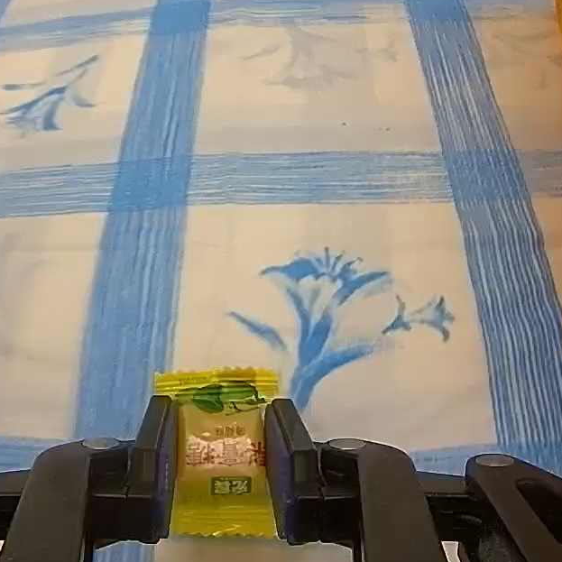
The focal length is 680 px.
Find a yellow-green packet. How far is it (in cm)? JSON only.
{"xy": [219, 498], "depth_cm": 12.8}
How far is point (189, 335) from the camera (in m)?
0.203
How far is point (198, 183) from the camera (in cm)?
24.1
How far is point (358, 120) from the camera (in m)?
0.251
